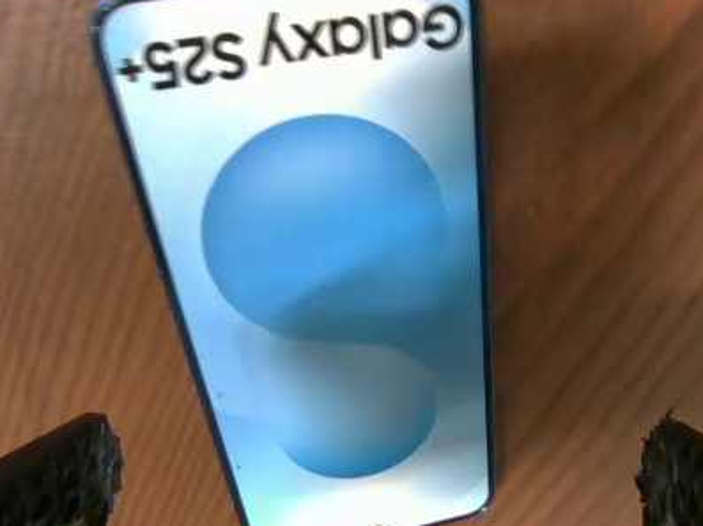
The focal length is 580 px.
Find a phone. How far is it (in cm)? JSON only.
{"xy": [294, 78], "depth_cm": 11.7}
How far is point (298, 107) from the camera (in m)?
0.12
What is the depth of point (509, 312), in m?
0.16
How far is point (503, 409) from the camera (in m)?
0.17
